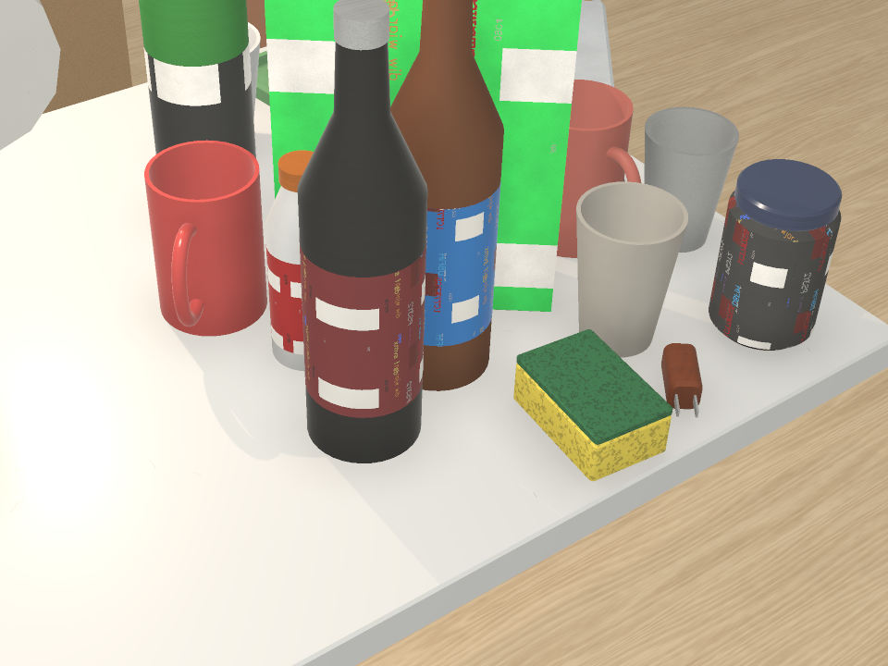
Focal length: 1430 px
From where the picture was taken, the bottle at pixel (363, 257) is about 81.7 centimeters away.
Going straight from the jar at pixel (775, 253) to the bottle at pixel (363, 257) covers 30.7 centimeters.
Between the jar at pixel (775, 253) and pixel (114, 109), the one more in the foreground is the jar at pixel (775, 253).
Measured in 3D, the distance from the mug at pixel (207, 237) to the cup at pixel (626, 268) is 28.2 centimeters.
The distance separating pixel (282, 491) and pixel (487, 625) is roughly 111.3 centimeters.
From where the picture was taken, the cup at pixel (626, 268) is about 95.1 centimeters away.
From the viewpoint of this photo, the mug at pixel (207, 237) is 96.2 centimeters away.
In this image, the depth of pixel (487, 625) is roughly 195.8 centimeters.
